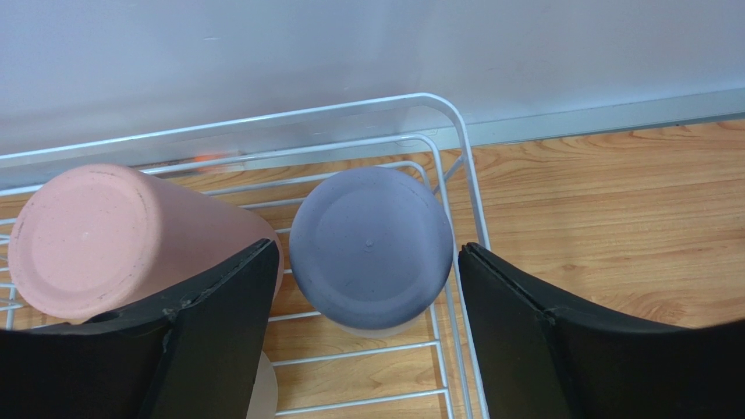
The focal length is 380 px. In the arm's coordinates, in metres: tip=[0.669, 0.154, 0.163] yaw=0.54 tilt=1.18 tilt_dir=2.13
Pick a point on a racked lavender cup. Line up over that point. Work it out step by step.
Racked lavender cup: pixel (371, 244)
Going straight down, the gripper lands at: (366, 251)
Error right in the image ≈ 0.003 m
Error up in the image ≈ -0.001 m
Image right, in the arm's axes = (cos(yaw), sin(yaw)) = (cos(0.54), sin(0.54)) = (0.858, 0.514)
Image up, in the arm's axes = (-sin(yaw), cos(yaw)) = (-0.514, 0.858)
Move = error right × image right + error up × image up = 0.003 × (0.858, 0.514) + (-0.001) × (-0.514, 0.858) = (0.003, 0.001) m
New position = tip + move = (0.669, 0.154) + (0.003, 0.001) = (0.672, 0.155) m
Distance to move = √(0.003² + 0.001²) = 0.003 m
Lined up to begin with (within 0.02 m)? 0.003 < 0.02, so yes
